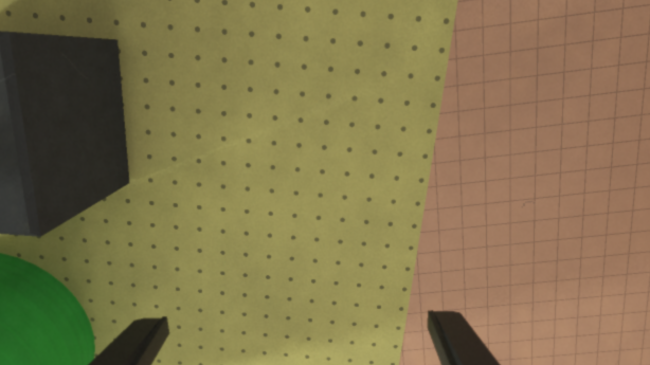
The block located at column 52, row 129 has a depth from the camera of 10.6 cm.
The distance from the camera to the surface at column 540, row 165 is 14.3 cm.
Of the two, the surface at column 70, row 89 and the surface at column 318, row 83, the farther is the surface at column 318, row 83.
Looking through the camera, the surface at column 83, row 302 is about 16.5 cm away.
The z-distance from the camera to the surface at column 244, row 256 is 15.7 cm.
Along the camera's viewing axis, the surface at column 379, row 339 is 16.5 cm out.
